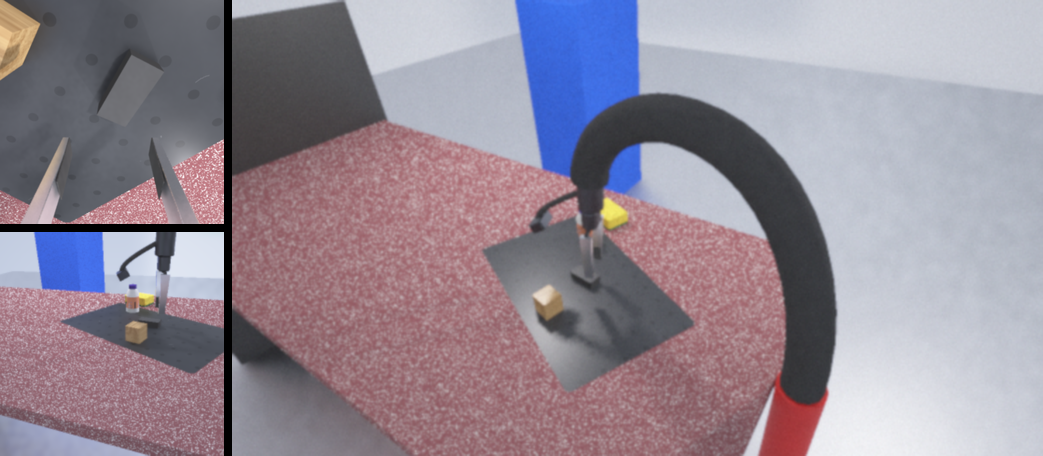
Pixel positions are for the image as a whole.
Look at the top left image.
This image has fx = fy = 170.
**Give the straight-line distance between the block at pixel (0, 37) and the tool tip.**
about 10.9cm

